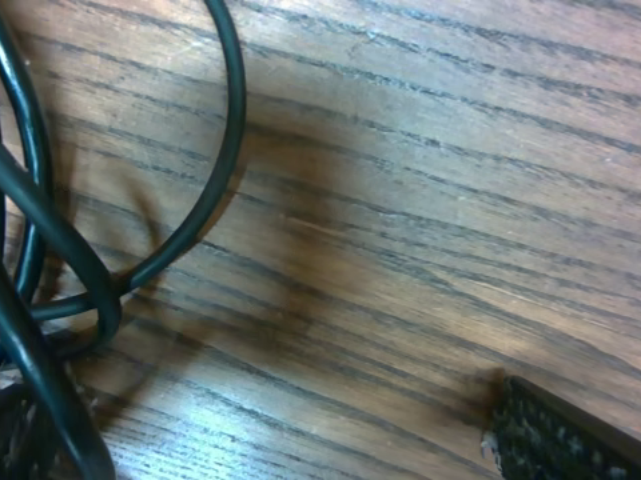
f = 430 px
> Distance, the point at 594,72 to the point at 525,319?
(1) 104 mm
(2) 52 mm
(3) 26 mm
2
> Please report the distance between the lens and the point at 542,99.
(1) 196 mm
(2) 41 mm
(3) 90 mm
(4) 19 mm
3
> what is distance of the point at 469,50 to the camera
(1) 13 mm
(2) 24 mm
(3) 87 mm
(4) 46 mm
3
